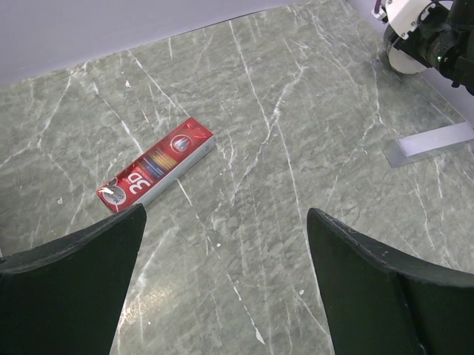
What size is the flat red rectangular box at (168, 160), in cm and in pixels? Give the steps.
Physical size ≈ 19.6 cm
Endpoints: (108, 208), (208, 130)
Apparent size = sqrt((208 - 108)^2 + (208 - 130)^2) = 127 px
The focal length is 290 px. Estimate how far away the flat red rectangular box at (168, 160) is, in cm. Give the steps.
Depth = focal length * physical size / apparent size = 290 * 19.6 / 127 = 44.8 cm
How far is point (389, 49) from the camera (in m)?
0.565
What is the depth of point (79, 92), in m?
0.541
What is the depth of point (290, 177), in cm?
51.0
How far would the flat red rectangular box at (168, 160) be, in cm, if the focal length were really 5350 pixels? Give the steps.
Depth = focal length * physical size / apparent size = 5350 * 19.6 / 127 = 825.7 cm
